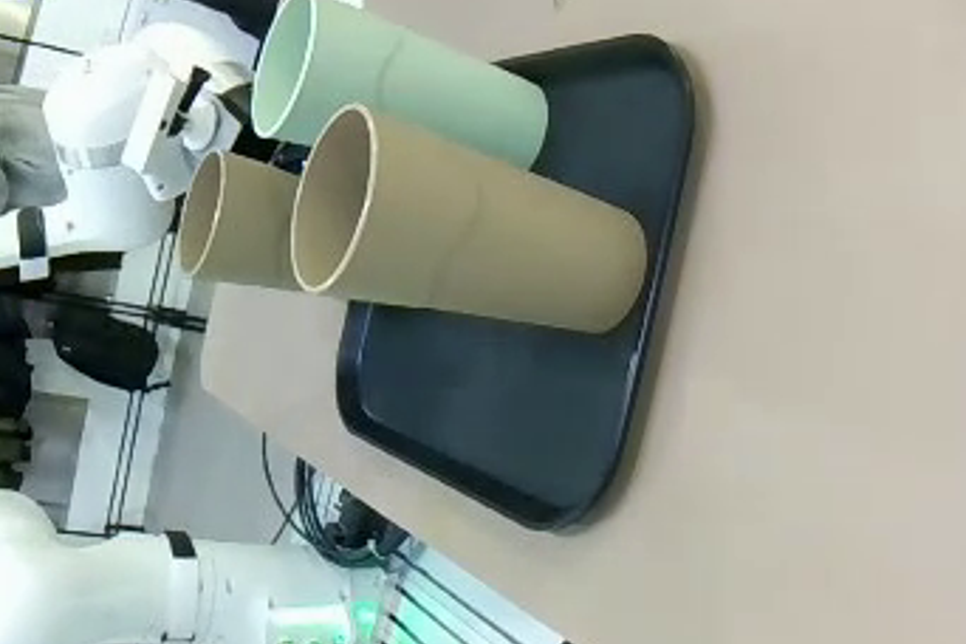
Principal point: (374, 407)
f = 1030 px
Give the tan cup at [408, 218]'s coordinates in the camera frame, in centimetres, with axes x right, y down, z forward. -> (1.3, -8.5, 42.2)
